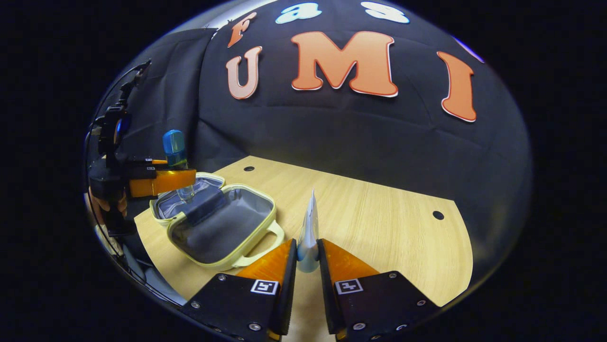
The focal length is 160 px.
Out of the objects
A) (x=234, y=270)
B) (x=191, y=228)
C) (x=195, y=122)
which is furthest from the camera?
(x=195, y=122)

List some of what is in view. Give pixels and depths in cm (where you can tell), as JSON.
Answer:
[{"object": "upright pale tube", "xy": [309, 230], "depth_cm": 12.7}, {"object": "open yellow-rimmed suitcase", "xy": [218, 226], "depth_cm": 34.7}, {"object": "wooden desk", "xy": [379, 223], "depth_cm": 37.5}, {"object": "blue-capped bottle", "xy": [176, 156]}]

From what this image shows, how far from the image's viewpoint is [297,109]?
1.682 ft

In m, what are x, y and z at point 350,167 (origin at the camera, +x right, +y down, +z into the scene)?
(0.171, -0.032, 0.566)

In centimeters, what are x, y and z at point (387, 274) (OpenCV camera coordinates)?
(5.0, 6.8, 6.3)

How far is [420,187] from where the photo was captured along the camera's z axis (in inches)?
18.09

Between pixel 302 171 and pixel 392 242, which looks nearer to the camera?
pixel 392 242

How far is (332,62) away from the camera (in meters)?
0.350

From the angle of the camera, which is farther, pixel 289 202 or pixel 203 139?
pixel 203 139

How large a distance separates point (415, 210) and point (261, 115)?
731mm

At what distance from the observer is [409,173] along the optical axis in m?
0.456

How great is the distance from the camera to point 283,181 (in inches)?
22.97

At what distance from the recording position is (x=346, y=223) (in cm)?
38.7

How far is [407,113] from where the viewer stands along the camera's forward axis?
346mm

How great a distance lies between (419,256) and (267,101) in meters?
0.783

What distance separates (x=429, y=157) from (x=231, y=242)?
65.5cm

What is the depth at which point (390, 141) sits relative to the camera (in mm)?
430

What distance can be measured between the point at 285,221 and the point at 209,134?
79.8cm
